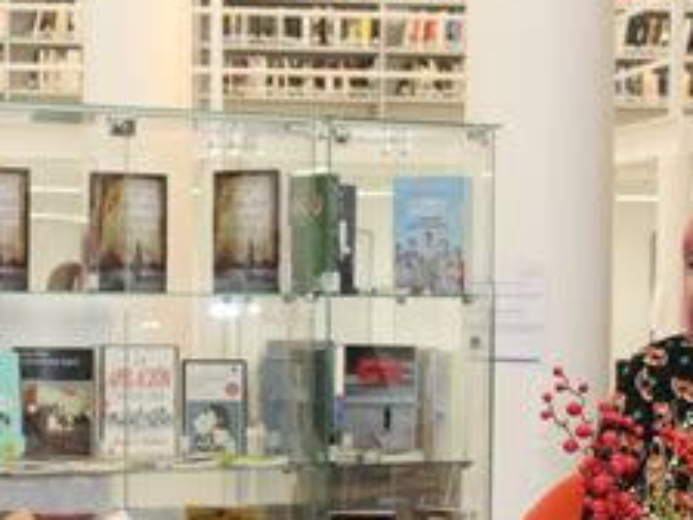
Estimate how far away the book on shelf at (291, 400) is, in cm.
437.5
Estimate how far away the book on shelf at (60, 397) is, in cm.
412.1
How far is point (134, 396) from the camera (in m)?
4.207
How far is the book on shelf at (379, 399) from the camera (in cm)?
443.8
